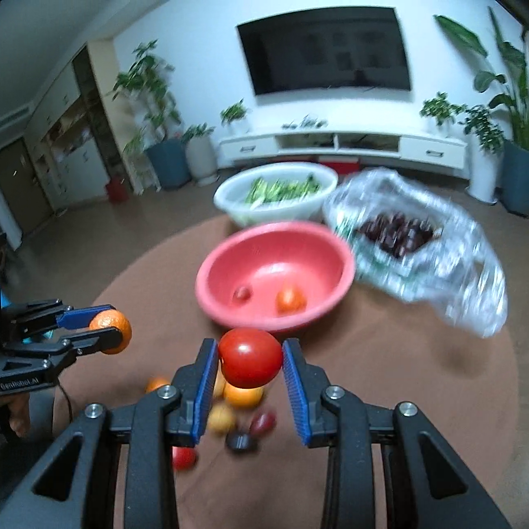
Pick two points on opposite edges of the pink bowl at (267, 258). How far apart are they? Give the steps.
True size ~ 18.9 cm
Opposite edges: (195, 287), (354, 267)
Size in pixels = sqrt((354 - 195)**2 + (287 - 267)**2) = 160 px
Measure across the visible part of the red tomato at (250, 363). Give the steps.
True size ~ 3.0 cm
Opposite edges: (250, 328), (250, 388)
Size in pixels = 388 - 328 = 60 px
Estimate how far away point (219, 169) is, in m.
2.433
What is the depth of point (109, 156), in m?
2.622
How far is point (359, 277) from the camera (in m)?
0.310
